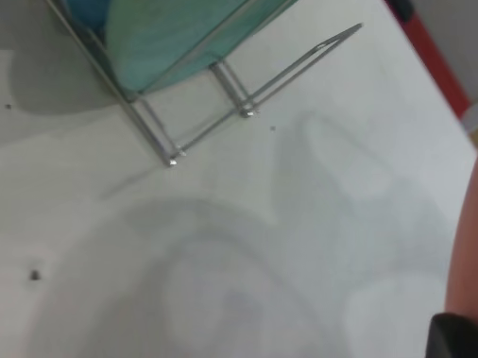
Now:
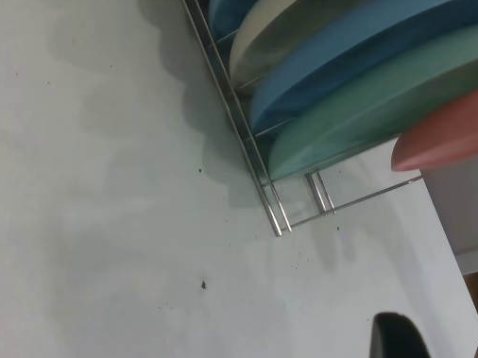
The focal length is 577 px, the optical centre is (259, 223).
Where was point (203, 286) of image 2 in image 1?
[35, 277]
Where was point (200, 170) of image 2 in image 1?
[9, 106]
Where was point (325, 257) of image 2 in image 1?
[255, 173]
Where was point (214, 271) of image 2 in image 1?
[57, 249]
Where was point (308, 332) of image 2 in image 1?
[238, 283]
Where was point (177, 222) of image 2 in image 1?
out of view
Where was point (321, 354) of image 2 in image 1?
[263, 304]
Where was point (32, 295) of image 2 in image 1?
out of view
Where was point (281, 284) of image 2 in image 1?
[185, 231]
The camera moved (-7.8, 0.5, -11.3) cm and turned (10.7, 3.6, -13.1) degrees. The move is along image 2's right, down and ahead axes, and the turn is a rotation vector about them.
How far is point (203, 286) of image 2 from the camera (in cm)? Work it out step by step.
Same point in image 1: (35, 277)
Lens distortion: small
With the camera's turn undone = (35, 277) rotated by (-10.7, -3.6, 13.1) degrees = (-34, 331)
Disparity in x = -34 - 203 = -237 px
Pixels from centre = -34 - 259 = -293 px
Depth = (focal length · move right - pixels from centre · move ahead) / disparity = (577 · (-7.8) - (-293) · (-11.3)) / (-237) = (-4500.6 - 3310.9) / (-237) = -7811.5 / (-237) = 33.0 cm
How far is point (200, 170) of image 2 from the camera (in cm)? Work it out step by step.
Same point in image 1: (9, 106)
Lens distortion: small
With the camera's turn undone = (9, 106) rotated by (-10.7, -3.6, 13.1) degrees = (-6, 155)
Disparity in x = -6 - 200 = -206 px
Pixels from centre = -6 - 259 = -265 px
Depth = (focal length · move right - pixels from centre · move ahead) / disparity = (577 · (-7.8) - (-265) · (-11.3)) / (-206) = (-4500.6 - 2994.5) / (-206) = -7495.1 / (-206) = 36.4 cm
